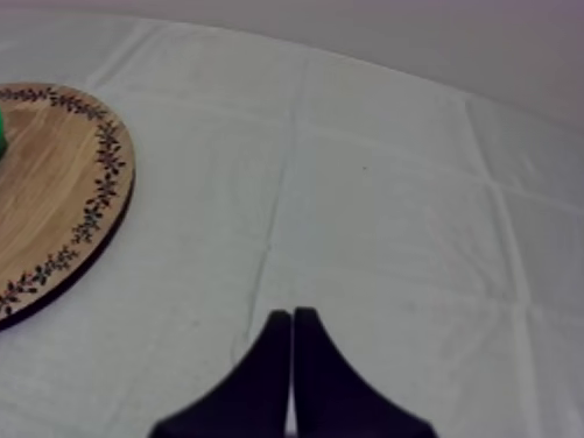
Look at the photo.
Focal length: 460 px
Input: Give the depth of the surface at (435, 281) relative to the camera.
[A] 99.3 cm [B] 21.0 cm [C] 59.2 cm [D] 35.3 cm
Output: [D] 35.3 cm
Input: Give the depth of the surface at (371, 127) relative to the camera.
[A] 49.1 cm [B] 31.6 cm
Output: [A] 49.1 cm
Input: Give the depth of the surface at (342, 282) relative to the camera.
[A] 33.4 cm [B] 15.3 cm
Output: [A] 33.4 cm
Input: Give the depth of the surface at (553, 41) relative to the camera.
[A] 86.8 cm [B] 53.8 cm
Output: [B] 53.8 cm
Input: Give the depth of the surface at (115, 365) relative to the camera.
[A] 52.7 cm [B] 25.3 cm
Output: [B] 25.3 cm
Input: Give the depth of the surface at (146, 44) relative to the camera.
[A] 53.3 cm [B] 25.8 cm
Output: [A] 53.3 cm
